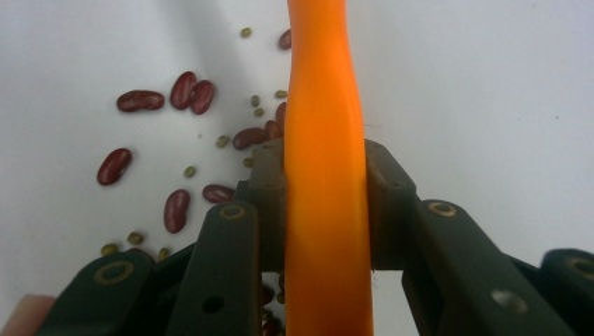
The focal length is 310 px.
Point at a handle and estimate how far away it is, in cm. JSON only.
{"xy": [325, 140], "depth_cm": 7.3}
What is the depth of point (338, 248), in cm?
7.2
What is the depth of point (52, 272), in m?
0.111
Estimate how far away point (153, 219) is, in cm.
12.1
